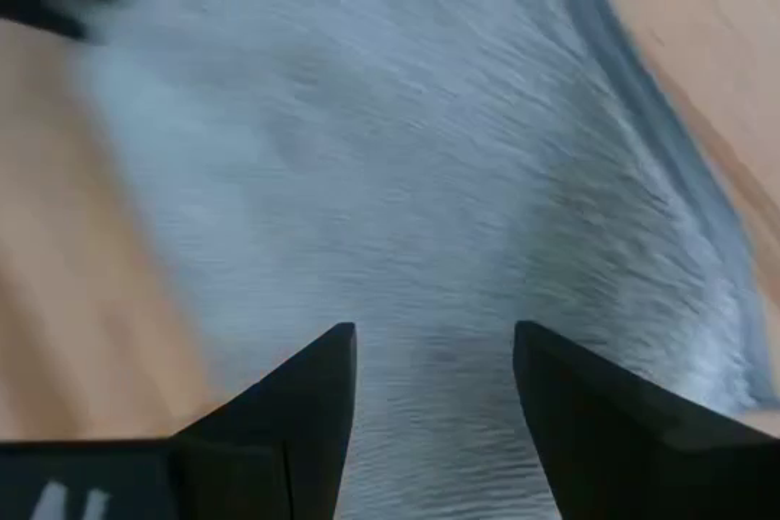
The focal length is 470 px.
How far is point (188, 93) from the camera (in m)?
0.161
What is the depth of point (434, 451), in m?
0.141
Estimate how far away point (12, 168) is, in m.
0.193
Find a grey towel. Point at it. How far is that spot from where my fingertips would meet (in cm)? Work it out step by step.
Where the fingertips would meet: pixel (438, 342), depth ≈ 10.9 cm
Grey towel: pixel (413, 171), depth ≈ 13.7 cm
Forward = object depth - fingertip depth = 13.7 - 10.9 = 2.8 cm
Right of the fingertips ≈ -0.5 cm
Down from the fingertips ≈ -4.5 cm
Straight-line distance = √(forward² + right² + down²) = √(2.8² + (-0.5)² + (-4.5)²) = 5.3 cm
